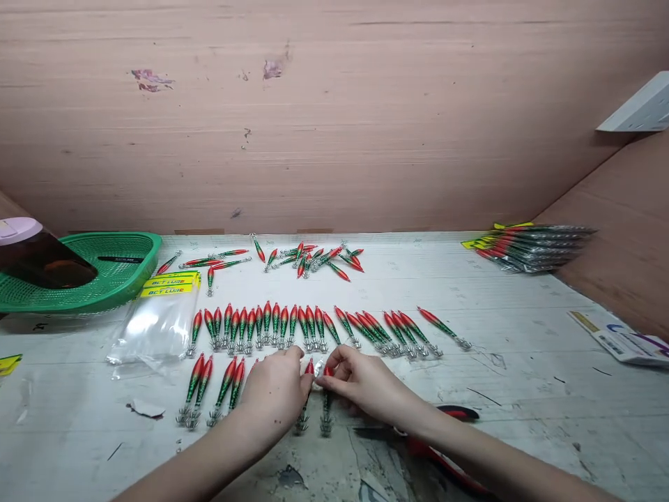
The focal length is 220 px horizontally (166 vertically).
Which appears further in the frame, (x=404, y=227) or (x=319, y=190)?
(x=404, y=227)

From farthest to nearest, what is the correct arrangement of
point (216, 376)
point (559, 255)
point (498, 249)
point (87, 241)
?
point (498, 249)
point (559, 255)
point (87, 241)
point (216, 376)

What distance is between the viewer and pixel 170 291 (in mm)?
389

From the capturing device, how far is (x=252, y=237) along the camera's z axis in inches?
20.90

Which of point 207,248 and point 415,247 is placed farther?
point 415,247

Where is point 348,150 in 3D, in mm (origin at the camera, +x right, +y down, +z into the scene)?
(22, -234, 400)

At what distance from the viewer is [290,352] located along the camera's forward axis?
0.28 meters

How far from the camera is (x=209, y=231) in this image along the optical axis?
49.5cm

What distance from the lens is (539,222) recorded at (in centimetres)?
67.8

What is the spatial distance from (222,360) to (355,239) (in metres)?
0.48

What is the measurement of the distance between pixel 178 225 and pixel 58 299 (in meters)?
0.32

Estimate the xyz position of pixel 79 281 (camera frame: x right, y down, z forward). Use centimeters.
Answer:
(-58.3, 9.4, 38.6)

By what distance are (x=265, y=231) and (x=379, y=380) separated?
0.43 m

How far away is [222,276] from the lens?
1.527 feet

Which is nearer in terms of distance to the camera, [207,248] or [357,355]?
[357,355]

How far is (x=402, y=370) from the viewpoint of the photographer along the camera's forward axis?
37.4cm

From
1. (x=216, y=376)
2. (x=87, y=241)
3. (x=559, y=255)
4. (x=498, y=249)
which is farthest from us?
(x=498, y=249)

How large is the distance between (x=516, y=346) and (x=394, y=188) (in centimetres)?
43.6

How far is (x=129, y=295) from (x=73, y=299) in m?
0.14

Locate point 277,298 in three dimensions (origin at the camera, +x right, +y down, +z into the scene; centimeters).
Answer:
(-11.9, 13.0, 44.2)

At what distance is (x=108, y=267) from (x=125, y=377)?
0.36 m

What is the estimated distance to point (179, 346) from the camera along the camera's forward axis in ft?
1.04

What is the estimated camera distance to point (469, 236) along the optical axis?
2.359 feet
